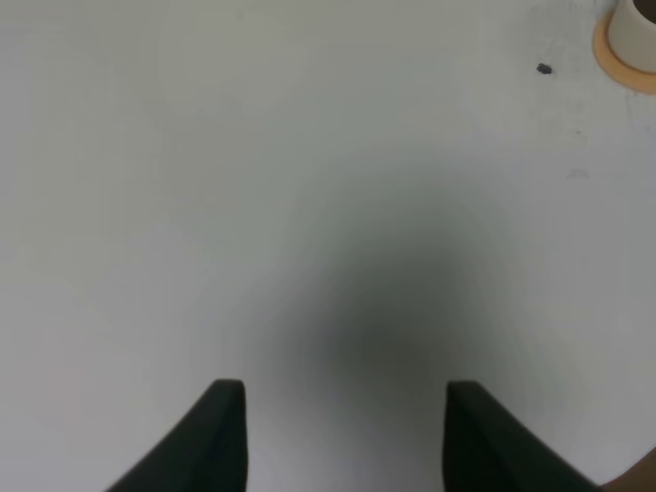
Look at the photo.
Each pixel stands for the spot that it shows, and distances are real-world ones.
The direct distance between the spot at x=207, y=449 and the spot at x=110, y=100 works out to 331 millimeters.
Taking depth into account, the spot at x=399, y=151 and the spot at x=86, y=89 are 196 millimeters apart.
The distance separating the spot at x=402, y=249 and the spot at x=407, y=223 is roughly 15 millimeters.
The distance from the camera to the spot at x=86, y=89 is 383 millimeters.
